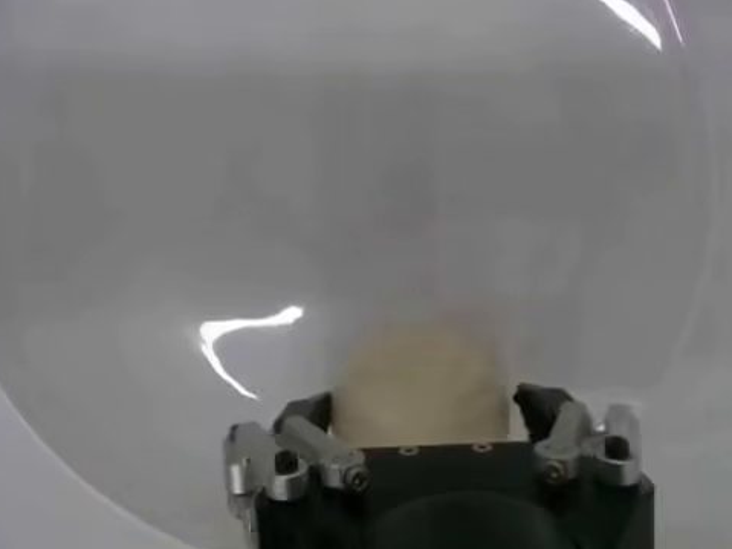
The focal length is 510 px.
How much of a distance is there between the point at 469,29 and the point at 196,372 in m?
0.176

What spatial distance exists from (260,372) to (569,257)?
0.453ft

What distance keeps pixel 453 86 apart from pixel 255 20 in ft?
0.264

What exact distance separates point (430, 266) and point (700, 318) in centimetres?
13.0

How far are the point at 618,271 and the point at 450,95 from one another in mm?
105

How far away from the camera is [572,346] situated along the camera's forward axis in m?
0.216

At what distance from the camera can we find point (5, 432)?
0.201 meters

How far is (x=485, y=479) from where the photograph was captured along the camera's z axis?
141 millimetres

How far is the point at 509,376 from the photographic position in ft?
0.701

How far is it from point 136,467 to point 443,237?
0.505ft

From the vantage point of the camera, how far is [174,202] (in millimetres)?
200

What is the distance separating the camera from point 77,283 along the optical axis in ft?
0.651

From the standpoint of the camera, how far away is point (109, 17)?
0.637ft

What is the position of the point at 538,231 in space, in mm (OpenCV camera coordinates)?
(73, -18, 209)

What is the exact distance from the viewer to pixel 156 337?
20.2 cm

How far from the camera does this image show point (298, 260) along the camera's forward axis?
0.673 ft

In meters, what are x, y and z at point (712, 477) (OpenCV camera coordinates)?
(0.166, 0.097, 0.225)

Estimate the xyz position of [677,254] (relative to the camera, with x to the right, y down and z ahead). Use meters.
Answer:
(0.140, -0.009, 0.216)
